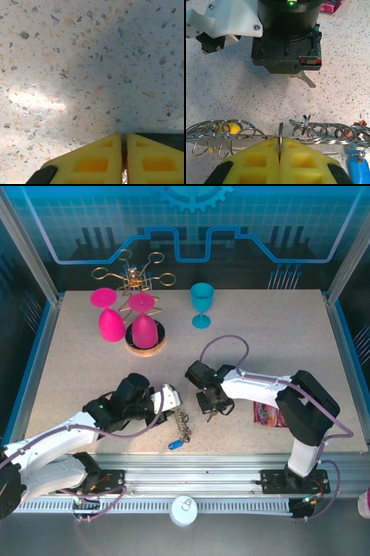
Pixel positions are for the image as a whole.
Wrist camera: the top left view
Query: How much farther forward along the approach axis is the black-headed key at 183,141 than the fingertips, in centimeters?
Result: 0.8 centimeters
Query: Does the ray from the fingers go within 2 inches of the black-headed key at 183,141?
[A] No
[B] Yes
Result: B
